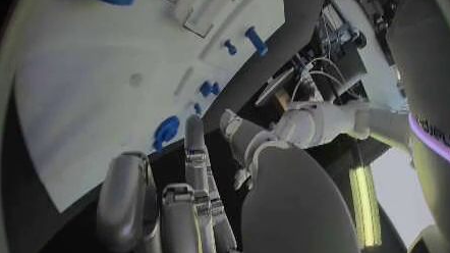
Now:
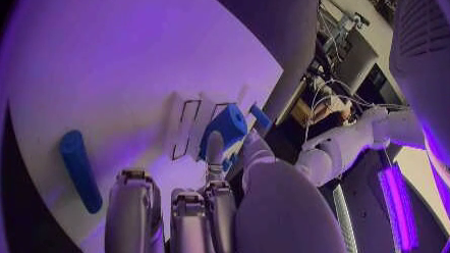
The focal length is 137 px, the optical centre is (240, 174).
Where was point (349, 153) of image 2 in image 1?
[331, 129]
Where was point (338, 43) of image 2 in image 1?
[332, 47]
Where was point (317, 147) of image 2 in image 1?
[303, 109]
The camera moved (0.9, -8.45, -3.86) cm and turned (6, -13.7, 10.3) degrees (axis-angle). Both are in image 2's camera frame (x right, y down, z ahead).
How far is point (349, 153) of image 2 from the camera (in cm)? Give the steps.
Match in image 1: (331, 129)
Lens distortion: too large to triangulate
Depth ≈ 33.1 cm
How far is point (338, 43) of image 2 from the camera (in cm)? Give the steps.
Match in image 1: (332, 47)
Lens distortion: too large to triangulate
Depth ≈ 91.1 cm
